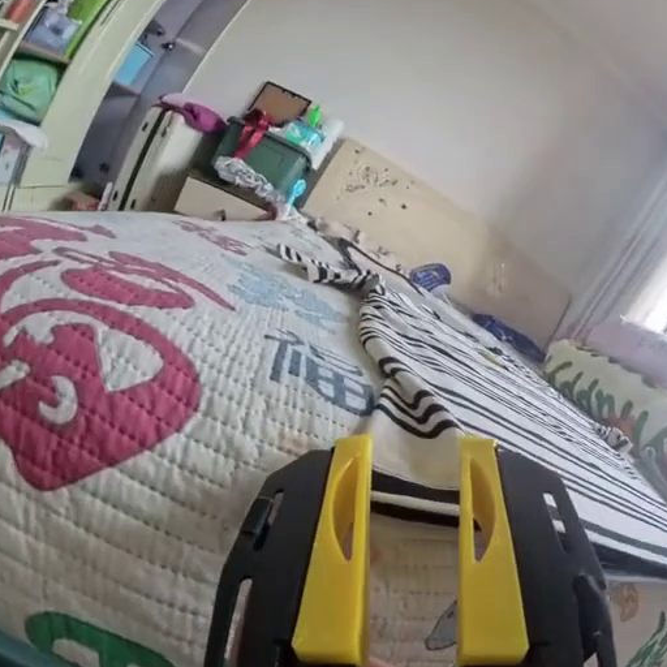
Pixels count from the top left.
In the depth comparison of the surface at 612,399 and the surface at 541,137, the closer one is the surface at 612,399.
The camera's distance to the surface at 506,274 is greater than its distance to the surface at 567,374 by 4.4 feet.
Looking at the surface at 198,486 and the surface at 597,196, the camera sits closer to the surface at 198,486.
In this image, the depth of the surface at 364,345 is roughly 1.8 feet.
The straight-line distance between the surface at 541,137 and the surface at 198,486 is 12.7 feet.
